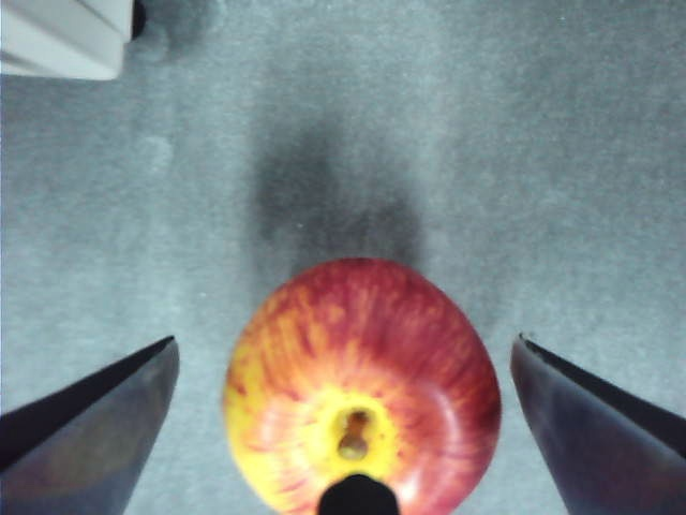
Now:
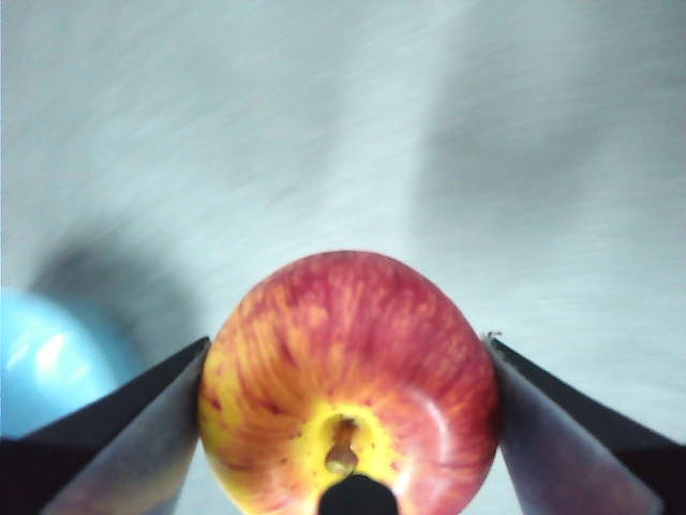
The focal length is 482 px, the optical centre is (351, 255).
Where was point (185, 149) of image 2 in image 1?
out of view
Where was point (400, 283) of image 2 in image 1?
moved
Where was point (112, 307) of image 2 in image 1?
out of view
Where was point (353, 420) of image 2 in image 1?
moved
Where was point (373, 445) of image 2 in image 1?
moved
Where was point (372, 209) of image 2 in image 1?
hidden
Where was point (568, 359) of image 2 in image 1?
out of view
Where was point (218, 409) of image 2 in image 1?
moved
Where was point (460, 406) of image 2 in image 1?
moved
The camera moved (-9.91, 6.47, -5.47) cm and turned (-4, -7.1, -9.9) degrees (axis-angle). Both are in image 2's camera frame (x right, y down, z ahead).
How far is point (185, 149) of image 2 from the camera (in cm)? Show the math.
Same point in image 1: out of view, so can't triangulate
Estimated depth ≈ 27.3 cm
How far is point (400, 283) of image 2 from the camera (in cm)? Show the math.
Same point in image 1: it moved, so can't triangulate
Estimated depth ≈ 10.7 cm
